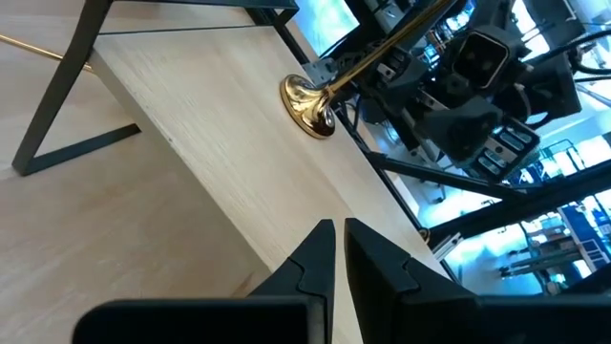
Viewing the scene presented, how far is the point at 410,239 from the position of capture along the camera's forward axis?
1.078 ft

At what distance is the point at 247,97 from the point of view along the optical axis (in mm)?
228

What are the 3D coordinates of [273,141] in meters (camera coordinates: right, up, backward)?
(-0.025, 0.024, -0.228)

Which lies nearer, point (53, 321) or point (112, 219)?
point (53, 321)

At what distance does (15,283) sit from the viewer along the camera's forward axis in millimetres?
204

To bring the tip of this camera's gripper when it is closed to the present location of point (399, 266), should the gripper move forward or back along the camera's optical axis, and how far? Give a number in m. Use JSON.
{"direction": "back", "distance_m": 0.040}

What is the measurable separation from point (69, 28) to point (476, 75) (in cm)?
42.5

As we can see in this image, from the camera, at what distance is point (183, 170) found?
6.50 inches

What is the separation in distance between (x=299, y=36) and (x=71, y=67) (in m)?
0.620

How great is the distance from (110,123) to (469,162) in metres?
0.358

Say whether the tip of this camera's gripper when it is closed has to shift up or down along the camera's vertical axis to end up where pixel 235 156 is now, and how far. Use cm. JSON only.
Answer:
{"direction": "up", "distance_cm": 3.1}

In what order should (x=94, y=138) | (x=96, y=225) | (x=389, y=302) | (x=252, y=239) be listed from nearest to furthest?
(x=389, y=302)
(x=252, y=239)
(x=96, y=225)
(x=94, y=138)

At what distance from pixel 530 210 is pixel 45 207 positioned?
0.655m

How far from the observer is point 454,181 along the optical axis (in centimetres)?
57.4

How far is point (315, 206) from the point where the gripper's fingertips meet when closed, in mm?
121

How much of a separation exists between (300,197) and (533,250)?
4.580 m

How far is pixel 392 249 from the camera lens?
0.078m

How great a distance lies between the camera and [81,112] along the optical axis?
286 millimetres

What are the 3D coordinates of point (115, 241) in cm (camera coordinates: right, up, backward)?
(-16.2, -5.6, -25.9)

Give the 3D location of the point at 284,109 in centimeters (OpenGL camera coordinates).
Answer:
(-1.9, 5.5, -26.0)

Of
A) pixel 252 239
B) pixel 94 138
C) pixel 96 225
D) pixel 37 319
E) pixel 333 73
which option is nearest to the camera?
pixel 252 239

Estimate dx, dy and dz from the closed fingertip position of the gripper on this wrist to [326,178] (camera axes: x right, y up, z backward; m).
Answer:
(0.005, 0.016, -0.150)

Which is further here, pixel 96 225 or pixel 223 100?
pixel 96 225

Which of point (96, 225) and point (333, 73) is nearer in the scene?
point (96, 225)

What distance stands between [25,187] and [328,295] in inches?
10.83

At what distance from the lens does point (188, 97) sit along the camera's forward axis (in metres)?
0.186

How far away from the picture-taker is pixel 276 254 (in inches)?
7.17
